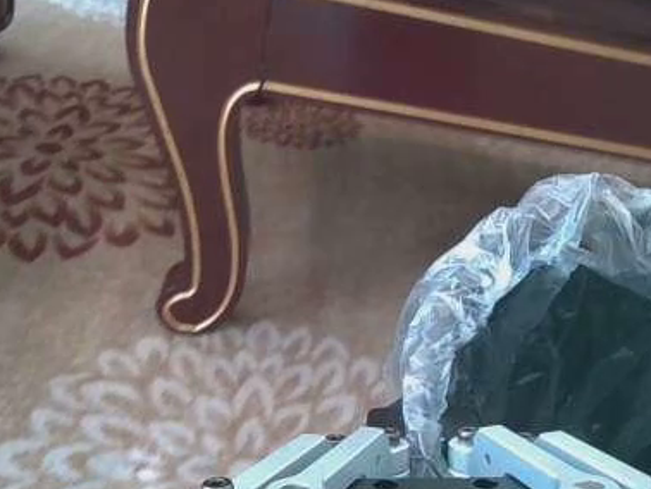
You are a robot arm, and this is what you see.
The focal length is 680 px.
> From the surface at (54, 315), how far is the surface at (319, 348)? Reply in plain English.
Measured point to point, the surface at (54, 315) and the surface at (319, 348) are 0.305 metres apart.
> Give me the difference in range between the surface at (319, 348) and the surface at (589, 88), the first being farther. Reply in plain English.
The depth gap between the surface at (589, 88) and the farther surface at (319, 348) is 0.189 metres.
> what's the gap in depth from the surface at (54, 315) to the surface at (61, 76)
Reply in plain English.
How much farther the surface at (61, 76) is than the surface at (54, 315) from the camera: 0.538 metres.
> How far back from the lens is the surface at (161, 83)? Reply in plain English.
Along the camera's viewing axis, the surface at (161, 83) is 0.647 metres out.
